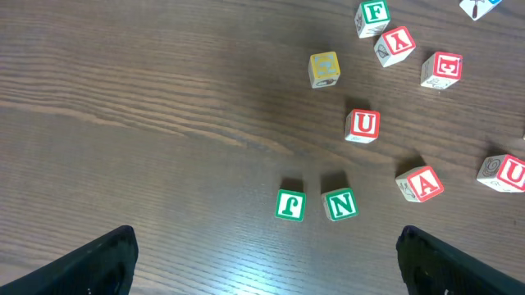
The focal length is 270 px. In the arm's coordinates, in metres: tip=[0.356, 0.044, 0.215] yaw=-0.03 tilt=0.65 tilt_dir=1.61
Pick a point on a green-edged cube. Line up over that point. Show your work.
Green-edged cube: at (290, 199)
Spot straight below the gripper: (272, 213)
Error right in the image: about 0.020 m
Error up in the image: about 0.017 m
Image right, in the arm's axes = (cos(yaw), sin(yaw)) = (cos(-0.03), sin(-0.03)) = (1.000, -0.030)
Image up, in the arm's axes = (-sin(yaw), cos(yaw)) = (0.030, 1.000)
Move = error right * image right + error up * image up = 0.020 * (1.000, -0.030) + 0.017 * (0.030, 1.000) = (0.021, 0.016) m
New position = tip + move = (0.356, 0.044) + (0.021, 0.016) = (0.377, 0.060) m
Distance to move = sqrt(0.021^2 + 0.016^2) = 0.026 m
Lined up already (within 0.02 m)? 0.026 >= 0.02, so no
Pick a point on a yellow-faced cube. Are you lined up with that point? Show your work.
Yellow-faced cube: at (323, 65)
Spot straight below the gripper: (272, 213)
Error right in the image: about 0.058 m
Error up in the image: about 0.168 m
Image right, in the arm's axes = (cos(yaw), sin(yaw)) = (cos(-0.03), sin(-0.03)) = (1.000, -0.030)
Image up, in the arm's axes = (-sin(yaw), cos(yaw)) = (0.030, 1.000)
Move = error right * image right + error up * image up = 0.058 * (1.000, -0.030) + 0.168 * (0.030, 1.000) = (0.063, 0.166) m
New position = tip + move = (0.356, 0.044) + (0.063, 0.166) = (0.419, 0.210) m
Distance to move = sqrt(0.063^2 + 0.166^2) = 0.178 m
Lined up (within 0.02 m)? 0.178 >= 0.02, so no
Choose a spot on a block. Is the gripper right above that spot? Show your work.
Block: at (372, 15)
Spot straight below the gripper: (272, 213)
Error right in the image: about 0.118 m
Error up in the image: about 0.232 m
Image right, in the arm's axes = (cos(yaw), sin(yaw)) = (cos(-0.03), sin(-0.03)) = (1.000, -0.030)
Image up, in the arm's axes = (-sin(yaw), cos(yaw)) = (0.030, 1.000)
Move = error right * image right + error up * image up = 0.118 * (1.000, -0.030) + 0.232 * (0.030, 1.000) = (0.125, 0.228) m
New position = tip + move = (0.356, 0.044) + (0.125, 0.228) = (0.481, 0.272) m
Distance to move = sqrt(0.125^2 + 0.228^2) = 0.260 m
Lined up (within 0.02 m)? 0.260 >= 0.02, so no
